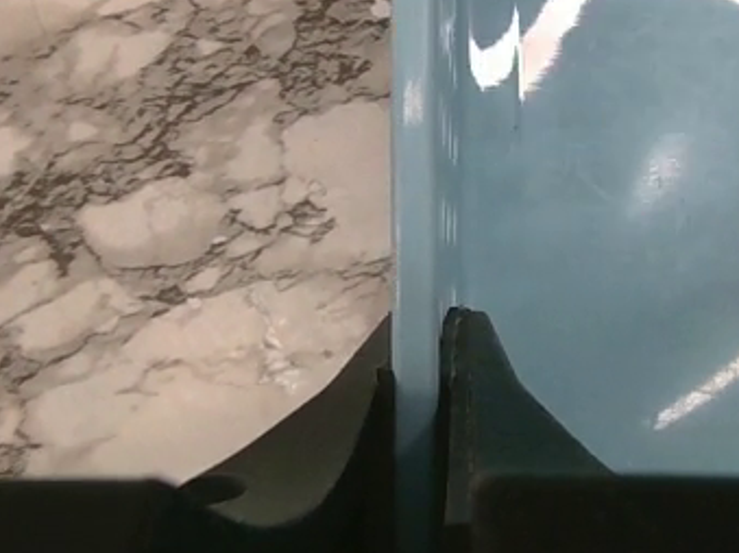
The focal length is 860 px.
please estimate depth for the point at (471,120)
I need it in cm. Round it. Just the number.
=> 20
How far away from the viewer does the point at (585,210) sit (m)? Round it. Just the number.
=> 0.20
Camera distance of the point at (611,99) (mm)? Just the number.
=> 195
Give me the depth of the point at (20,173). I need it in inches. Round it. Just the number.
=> 10
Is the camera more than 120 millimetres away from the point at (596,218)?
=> yes
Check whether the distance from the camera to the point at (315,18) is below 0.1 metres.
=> no
